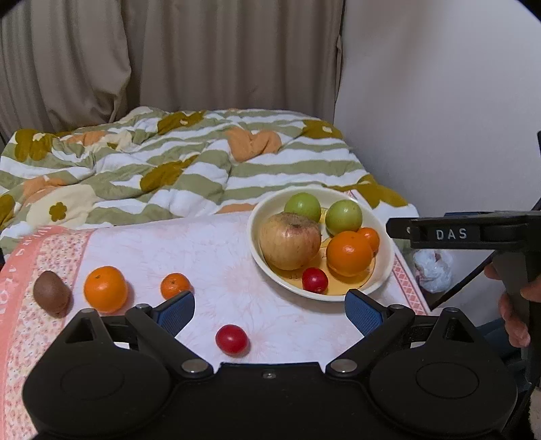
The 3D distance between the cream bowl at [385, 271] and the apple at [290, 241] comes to 12.7 cm.
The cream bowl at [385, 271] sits 28.5 cm from the camera.
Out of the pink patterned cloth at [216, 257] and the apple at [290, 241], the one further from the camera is the pink patterned cloth.
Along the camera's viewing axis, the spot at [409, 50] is 61.0 cm out.
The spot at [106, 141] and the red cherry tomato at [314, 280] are 103.7 cm apart.
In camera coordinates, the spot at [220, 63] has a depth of 107.6 cm.
